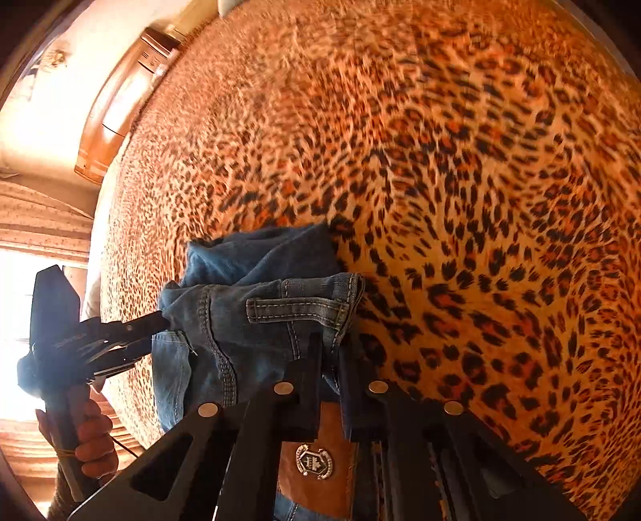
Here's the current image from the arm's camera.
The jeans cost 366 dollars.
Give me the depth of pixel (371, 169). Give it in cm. 15.2 cm
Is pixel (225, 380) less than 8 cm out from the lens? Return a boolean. false
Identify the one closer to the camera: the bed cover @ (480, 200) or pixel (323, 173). the bed cover @ (480, 200)
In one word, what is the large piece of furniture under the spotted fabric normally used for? Sleeping
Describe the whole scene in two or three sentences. A wide-angle view shows a bed with an animal-print cover, and a folded piece of blue clothing with a brown patch lies on it. Black gripper parts reach in from the bottom, and a hand holds another black device at the left. Behind the bed are a wooden piece of furniture and a bright window with curtains.
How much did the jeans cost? The jeans cost 366 dollars.
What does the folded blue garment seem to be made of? Denim fabric
